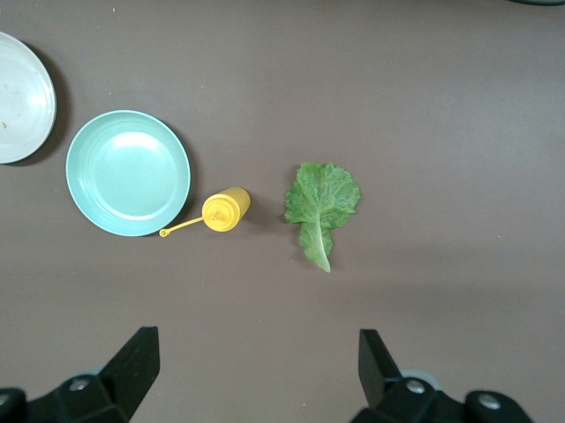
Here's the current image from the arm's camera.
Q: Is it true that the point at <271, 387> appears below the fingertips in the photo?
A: Yes
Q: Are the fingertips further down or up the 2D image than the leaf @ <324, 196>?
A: Down
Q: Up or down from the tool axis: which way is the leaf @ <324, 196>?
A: Up
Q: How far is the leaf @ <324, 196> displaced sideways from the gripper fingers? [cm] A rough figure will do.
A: Right: 8 centimetres
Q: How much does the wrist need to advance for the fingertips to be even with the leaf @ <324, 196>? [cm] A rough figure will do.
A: Approximately 38 centimetres
